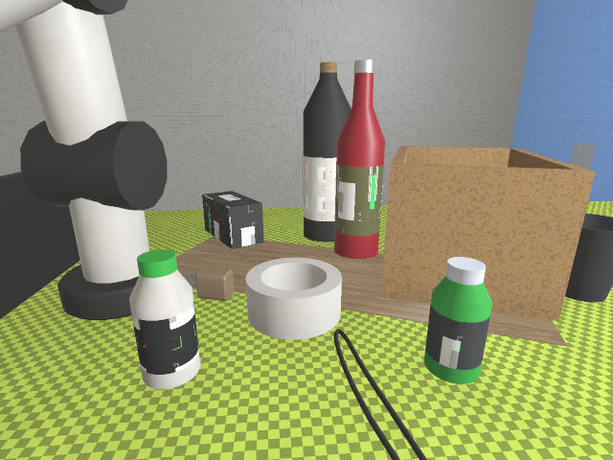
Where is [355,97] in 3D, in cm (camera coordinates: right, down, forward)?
(7.4, -20.0, 53.5)

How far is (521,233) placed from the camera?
39.0 cm

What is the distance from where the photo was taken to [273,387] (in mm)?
307

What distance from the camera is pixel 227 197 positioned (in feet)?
2.217

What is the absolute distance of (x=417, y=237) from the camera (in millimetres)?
424

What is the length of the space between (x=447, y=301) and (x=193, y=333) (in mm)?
221

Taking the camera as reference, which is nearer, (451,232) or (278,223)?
(451,232)

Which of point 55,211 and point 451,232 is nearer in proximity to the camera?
point 451,232

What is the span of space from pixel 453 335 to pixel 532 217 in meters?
0.178

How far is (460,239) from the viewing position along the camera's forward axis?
0.410 metres

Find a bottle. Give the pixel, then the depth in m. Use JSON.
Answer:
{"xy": [322, 153], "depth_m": 0.617}

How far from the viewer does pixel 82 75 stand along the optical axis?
0.347 meters

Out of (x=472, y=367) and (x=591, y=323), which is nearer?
(x=472, y=367)

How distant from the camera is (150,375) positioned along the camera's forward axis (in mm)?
302

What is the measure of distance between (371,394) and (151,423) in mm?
175

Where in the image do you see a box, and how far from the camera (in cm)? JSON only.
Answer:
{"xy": [233, 218], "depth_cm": 61.2}

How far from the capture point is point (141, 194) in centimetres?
40.5

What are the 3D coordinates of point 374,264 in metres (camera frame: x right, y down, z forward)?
(0.106, 0.055, 0.560)

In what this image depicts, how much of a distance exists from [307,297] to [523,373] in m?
0.209
